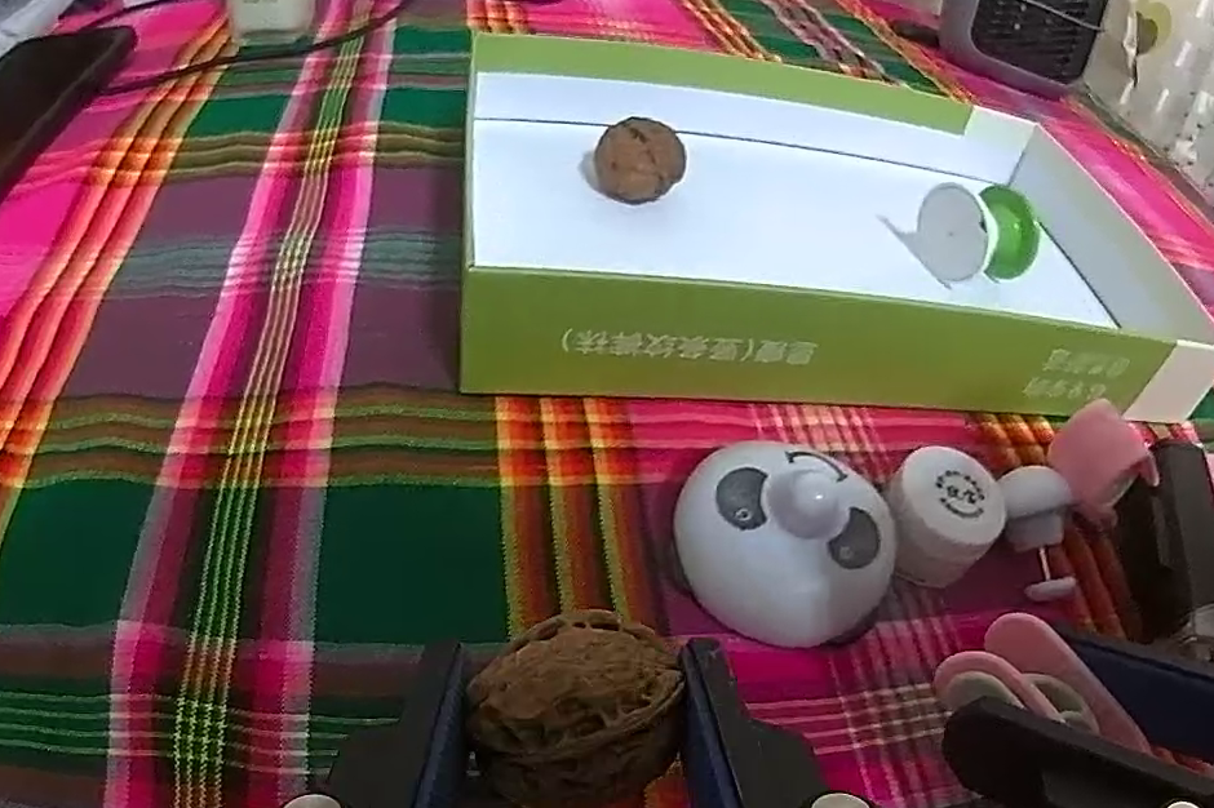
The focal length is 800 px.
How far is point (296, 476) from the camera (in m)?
0.16
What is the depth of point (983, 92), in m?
0.41
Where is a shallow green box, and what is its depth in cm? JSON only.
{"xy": [754, 208], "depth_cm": 25.2}
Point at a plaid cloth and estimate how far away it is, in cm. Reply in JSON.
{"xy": [66, 522], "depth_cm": 14.6}
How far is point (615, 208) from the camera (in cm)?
24.0
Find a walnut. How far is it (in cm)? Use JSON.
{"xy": [575, 714], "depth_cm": 10.3}
